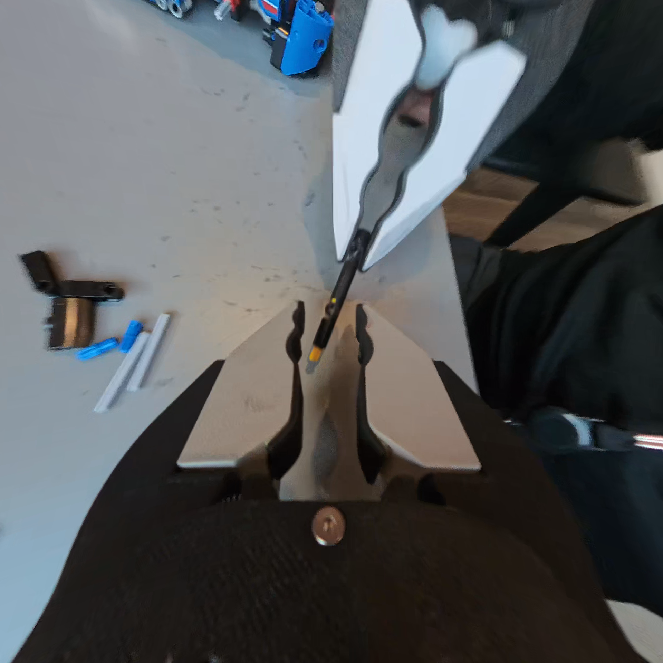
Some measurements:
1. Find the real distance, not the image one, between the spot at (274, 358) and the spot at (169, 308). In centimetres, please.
8.6 cm
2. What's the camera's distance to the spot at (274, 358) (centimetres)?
9.5 cm
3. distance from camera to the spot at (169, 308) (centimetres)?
14.6 cm
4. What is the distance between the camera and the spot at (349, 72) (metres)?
0.115 m
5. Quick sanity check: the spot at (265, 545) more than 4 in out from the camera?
no
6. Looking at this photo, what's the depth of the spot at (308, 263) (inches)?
6.9 in
